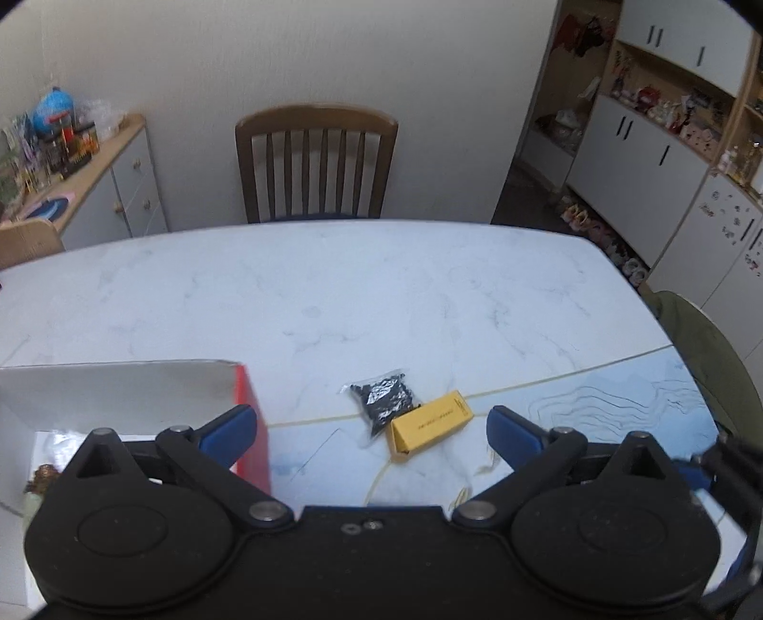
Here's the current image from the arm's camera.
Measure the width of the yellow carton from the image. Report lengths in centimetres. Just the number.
3.2
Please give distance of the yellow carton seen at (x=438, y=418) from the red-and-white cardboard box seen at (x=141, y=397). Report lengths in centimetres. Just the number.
23.8
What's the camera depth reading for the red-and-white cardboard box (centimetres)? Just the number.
21.5
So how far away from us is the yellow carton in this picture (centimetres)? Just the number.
28.3
